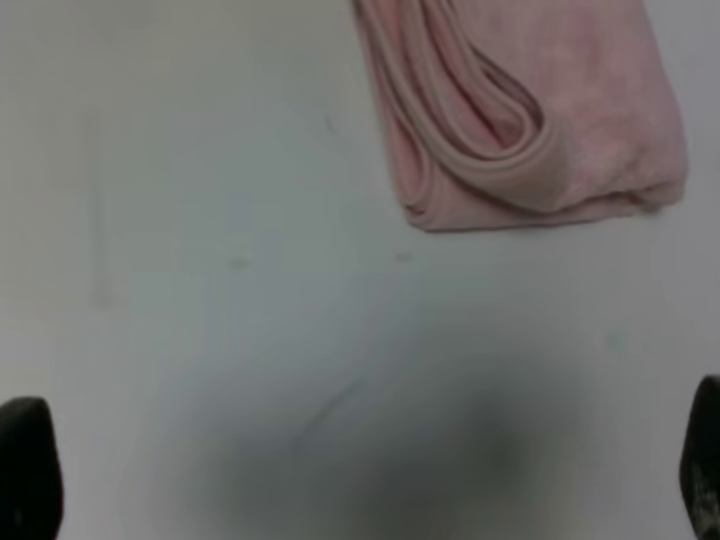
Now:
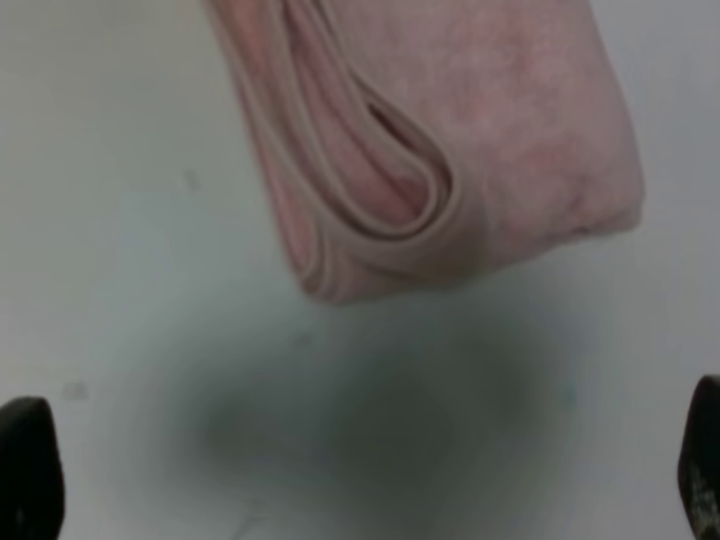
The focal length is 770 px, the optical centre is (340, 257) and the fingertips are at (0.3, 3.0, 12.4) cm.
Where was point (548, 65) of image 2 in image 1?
[616, 62]
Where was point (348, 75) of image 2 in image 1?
[466, 44]
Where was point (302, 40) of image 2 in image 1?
[430, 19]
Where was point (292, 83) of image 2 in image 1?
[424, 46]
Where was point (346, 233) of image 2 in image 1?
[457, 156]
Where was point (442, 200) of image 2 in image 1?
[534, 134]
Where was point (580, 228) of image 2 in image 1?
[634, 195]
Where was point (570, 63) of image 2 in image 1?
[633, 63]
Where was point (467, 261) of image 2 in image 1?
[548, 191]
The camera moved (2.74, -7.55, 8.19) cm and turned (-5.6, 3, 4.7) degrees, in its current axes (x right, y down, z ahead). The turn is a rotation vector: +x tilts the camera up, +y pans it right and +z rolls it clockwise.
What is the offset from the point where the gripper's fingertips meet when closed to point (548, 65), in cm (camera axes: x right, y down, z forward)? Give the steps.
Match in image 1: (616, 62)
Lens distortion: small
With the camera's turn undone = (616, 62) rotated by (5.6, -3, -4.7) degrees = (559, -37)
Shift in y = -37 − 65 = -102 px
Pixels from centre = -37 − 257 = -294 px
Depth = (focal length × move down − pixels from centre × move ahead) / shift = (770 × (-7.55) − (-294) × 8.19) / (-102) = (-5813.5 − (-2407.86)) / (-102) = -3405.64 / (-102) = 33.4 cm
Right of the camera = (x − centre x) × depth / focal length = (548 − 340) × 33.4 / 770 = 9.0 cm
Down from the camera = (y − centre y) × depth / focal length = (65 − 257) × 33.4 / 770 = -8.3 cm
Offset = (right, down, depth) − fingertips = (9.0, -8.3, 33.4) − (0.3, 3.0, 12.4) = (8.7, -11.3, 21.0) cm
Between the fingers? no
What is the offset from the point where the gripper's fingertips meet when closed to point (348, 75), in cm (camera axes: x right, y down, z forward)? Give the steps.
Match in image 1: (466, 44)
Lens distortion: small
With the camera's turn undone = (466, 44) rotated by (5.6, -3, -4.7) degrees = (407, -46)
Shift in y = -46 − 75 = -121 px
Pixels from centre = -46 − 257 = -303 px
Depth = (focal length × move down − pixels from centre × move ahead) / shift = (770 × (-7.55) − (-303) × 8.19) / (-121) = (-5813.5 − (-2481.57)) / (-121) = -3331.93 / (-121) = 27.5 cm
Right of the camera = (x − centre x) × depth / focal length = (348 − 340) × 27.5 / 770 = 0.3 cm
Down from the camera = (y − centre y) × depth / focal length = (75 − 257) × 27.5 / 770 = -6.5 cm
Offset = (right, down, depth) − fingertips = (0.3, -6.5, 27.5) − (0.3, 3.0, 12.4) = (0.0, -9.5, 15.1) cm
Between the fingers? no
